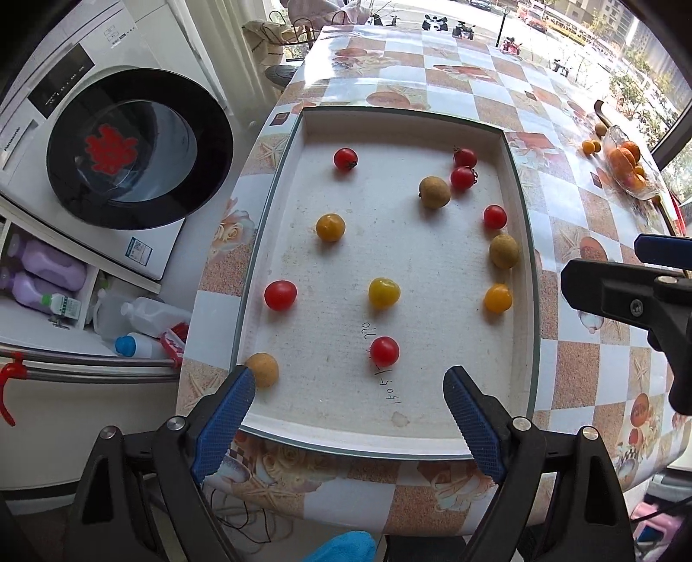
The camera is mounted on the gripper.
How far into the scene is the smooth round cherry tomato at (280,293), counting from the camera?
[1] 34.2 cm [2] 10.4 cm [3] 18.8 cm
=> [3]
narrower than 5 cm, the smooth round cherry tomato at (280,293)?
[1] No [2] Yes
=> [2]
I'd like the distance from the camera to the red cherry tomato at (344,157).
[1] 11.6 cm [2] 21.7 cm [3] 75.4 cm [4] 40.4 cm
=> [2]
